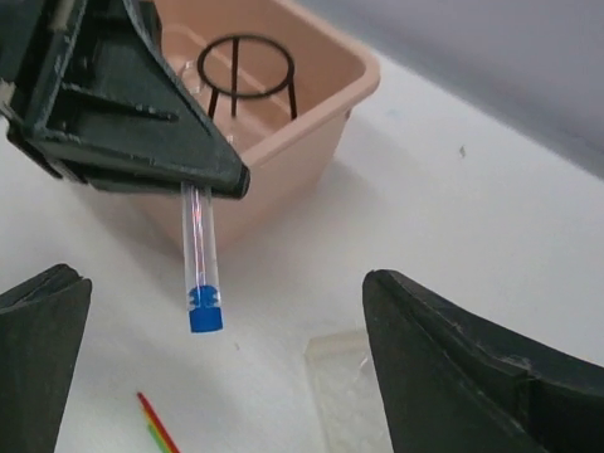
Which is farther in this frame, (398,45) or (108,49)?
(398,45)

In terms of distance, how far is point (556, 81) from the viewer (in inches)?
23.97

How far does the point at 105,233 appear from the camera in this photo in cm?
48.3

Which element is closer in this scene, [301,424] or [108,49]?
[108,49]

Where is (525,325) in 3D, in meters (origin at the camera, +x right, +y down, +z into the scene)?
(0.188, 0.084, 0.490)

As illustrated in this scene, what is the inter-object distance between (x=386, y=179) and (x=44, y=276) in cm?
46.5

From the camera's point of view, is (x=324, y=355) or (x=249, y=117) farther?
(x=249, y=117)

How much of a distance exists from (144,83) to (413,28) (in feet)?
1.730

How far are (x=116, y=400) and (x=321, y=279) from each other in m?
0.199

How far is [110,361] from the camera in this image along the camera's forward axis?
41.8 centimetres

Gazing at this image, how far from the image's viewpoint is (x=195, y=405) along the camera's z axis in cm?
41.0

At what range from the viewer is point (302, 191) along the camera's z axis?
52.8 cm

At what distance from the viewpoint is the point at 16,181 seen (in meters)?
0.501

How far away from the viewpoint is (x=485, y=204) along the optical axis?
0.560 metres

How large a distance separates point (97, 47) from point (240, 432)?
0.297 meters

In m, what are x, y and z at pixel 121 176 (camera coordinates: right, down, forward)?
(-0.079, -0.022, 0.230)

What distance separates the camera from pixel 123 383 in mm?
411

